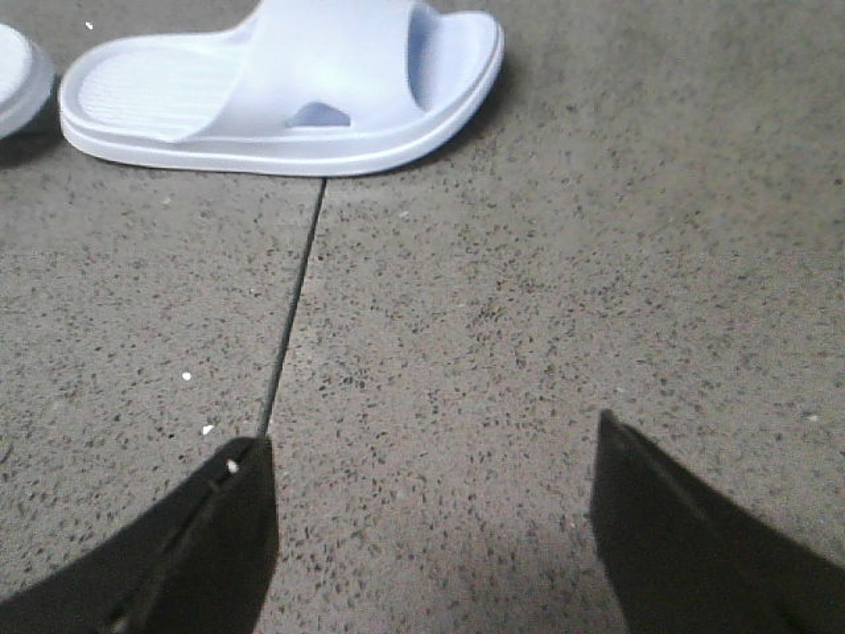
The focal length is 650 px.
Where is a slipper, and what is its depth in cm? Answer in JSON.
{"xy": [318, 86], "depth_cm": 30.6}
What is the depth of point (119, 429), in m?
0.26
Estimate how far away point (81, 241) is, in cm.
32.3
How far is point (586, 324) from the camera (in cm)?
26.4
